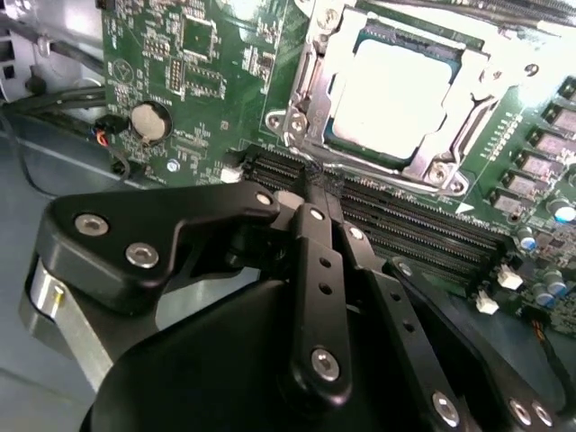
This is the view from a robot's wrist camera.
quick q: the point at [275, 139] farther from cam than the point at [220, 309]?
Yes.
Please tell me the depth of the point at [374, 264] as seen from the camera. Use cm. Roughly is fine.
~12 cm.
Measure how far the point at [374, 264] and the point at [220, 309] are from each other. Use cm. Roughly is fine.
~6 cm.
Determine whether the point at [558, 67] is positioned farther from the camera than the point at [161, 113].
No.
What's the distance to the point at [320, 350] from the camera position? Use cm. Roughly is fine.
~6 cm.
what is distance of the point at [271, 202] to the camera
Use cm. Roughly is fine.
~11 cm.
